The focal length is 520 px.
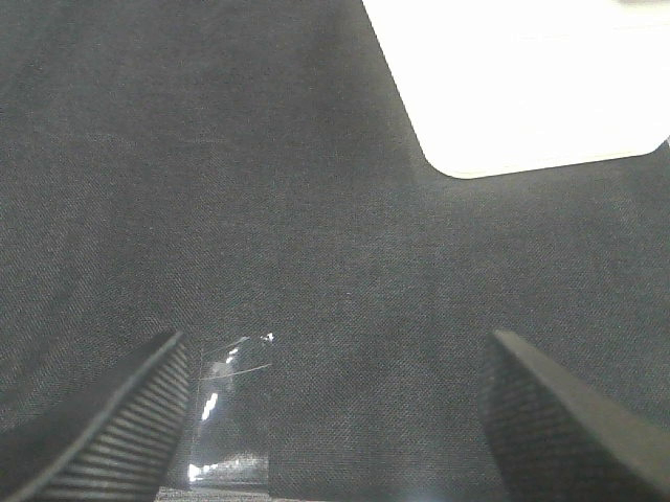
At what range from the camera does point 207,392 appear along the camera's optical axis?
0.326m

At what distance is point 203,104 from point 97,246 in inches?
6.40

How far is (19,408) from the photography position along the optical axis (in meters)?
0.317

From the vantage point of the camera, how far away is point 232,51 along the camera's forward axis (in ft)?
1.686

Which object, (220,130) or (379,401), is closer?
(379,401)

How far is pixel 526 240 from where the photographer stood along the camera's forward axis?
399mm

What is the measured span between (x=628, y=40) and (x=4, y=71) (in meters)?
0.602

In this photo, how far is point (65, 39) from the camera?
0.514 m

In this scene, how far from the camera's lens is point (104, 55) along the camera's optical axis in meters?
0.501

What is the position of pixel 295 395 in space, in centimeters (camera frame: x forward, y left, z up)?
(32.7, 2.5, -10.2)

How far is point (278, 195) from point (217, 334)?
0.124 m

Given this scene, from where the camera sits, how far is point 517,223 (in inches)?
16.08

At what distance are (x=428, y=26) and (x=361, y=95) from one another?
0.120 meters

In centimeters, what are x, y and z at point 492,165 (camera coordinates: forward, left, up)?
(42.7, -12.8, 5.5)

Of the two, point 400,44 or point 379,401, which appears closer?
point 379,401

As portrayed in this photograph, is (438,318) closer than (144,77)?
Yes

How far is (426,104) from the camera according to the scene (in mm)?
466

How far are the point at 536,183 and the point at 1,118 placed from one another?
45.3cm

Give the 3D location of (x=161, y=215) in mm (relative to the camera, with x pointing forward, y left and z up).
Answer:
(400, 132, 13)

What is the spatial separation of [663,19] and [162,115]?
520 millimetres

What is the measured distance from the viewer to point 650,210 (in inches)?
16.49
